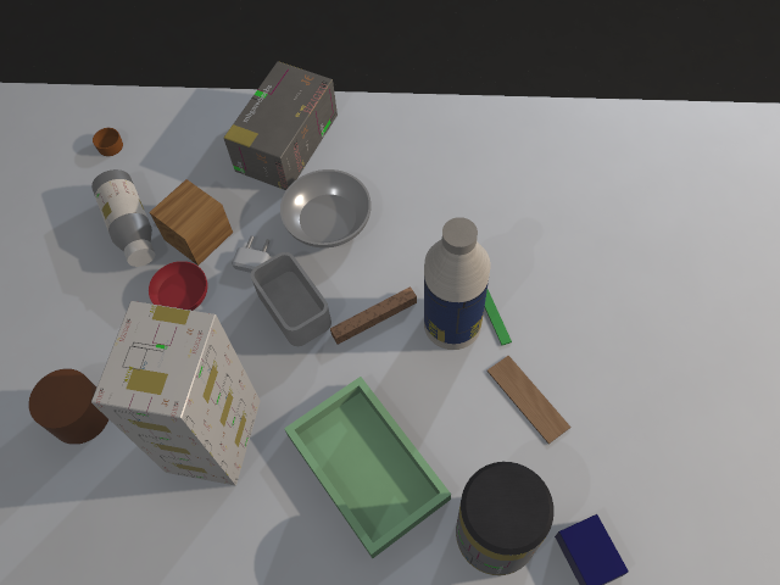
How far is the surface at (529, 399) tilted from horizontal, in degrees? 0°.
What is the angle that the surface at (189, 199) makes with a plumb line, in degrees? 90°.
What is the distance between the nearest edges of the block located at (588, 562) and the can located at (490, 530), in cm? 1.6 cm.
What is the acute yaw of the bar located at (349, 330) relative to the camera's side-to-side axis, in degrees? 30°.
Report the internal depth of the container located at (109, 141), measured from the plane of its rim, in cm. 1.4 cm.
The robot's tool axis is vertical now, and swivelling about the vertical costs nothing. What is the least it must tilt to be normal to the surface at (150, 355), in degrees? 0°.
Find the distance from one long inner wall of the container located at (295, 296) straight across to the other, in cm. 4.3 cm.
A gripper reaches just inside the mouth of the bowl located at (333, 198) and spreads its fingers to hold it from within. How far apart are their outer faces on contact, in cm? 9.6 cm.
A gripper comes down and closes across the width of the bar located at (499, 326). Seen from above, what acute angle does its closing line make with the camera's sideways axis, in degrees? 15°.
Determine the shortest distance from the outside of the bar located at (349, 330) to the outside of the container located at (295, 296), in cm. 0.7 cm.
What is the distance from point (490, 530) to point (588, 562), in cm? 12.4 cm.
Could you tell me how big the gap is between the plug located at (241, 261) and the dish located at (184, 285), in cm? 3.1 cm.
